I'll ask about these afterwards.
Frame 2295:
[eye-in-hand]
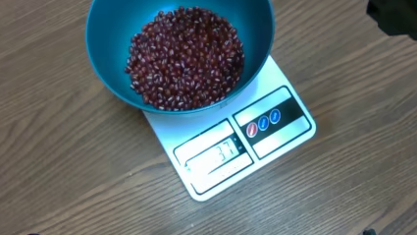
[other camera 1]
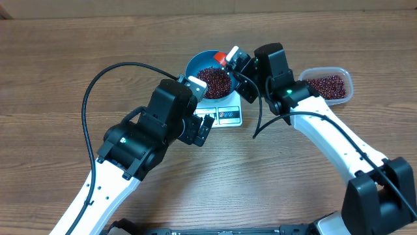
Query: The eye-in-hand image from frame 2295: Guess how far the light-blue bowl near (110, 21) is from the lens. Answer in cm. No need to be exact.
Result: 32
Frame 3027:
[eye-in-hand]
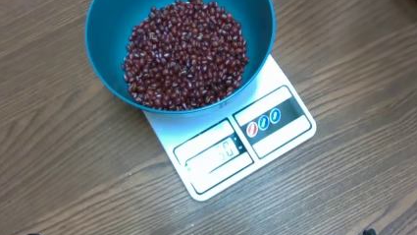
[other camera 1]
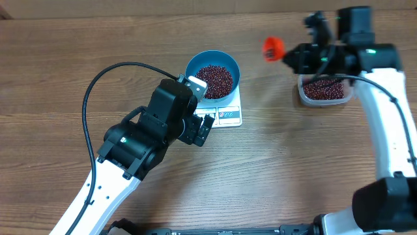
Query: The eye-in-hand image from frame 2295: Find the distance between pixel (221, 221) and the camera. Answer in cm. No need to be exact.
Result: 33
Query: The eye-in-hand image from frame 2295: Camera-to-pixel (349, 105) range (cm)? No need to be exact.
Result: 36
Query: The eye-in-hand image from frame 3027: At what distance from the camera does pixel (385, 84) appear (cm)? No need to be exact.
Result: 37
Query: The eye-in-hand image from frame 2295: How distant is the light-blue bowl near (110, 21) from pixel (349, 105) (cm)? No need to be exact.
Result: 27
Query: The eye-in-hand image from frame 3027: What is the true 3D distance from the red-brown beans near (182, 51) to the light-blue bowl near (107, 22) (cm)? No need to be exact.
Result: 8
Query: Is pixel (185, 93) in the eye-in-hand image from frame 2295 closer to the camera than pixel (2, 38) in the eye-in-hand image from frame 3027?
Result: Yes.
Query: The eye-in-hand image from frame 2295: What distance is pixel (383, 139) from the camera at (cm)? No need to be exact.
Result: 35
